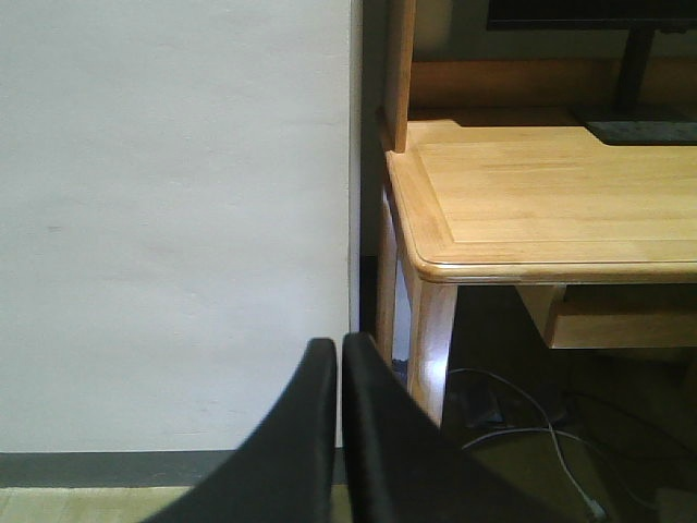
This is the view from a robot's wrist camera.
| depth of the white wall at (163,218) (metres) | 0.808 |
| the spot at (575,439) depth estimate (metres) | 1.231 |
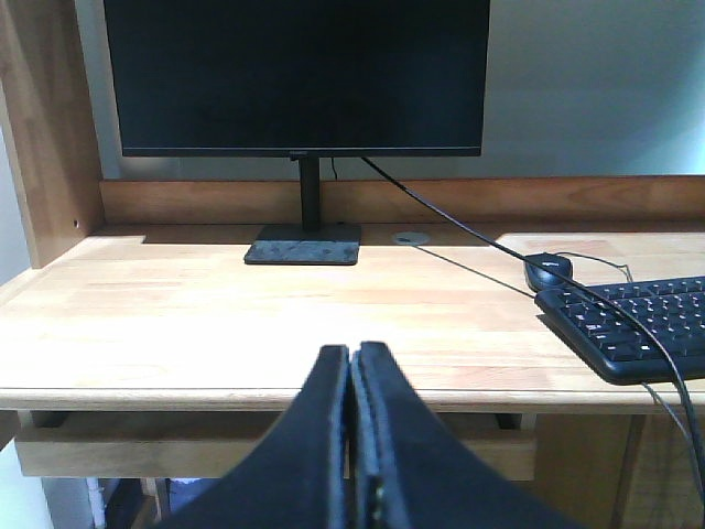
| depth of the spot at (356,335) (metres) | 0.618 |
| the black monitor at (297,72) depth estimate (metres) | 0.780 |
